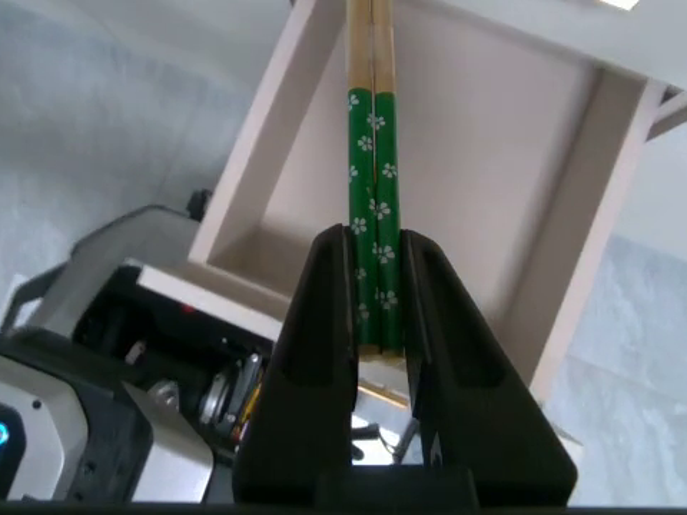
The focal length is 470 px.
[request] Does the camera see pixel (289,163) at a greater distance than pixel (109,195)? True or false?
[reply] False
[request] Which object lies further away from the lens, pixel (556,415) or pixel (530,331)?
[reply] Farther: pixel (556,415)
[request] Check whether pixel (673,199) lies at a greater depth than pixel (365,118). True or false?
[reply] True
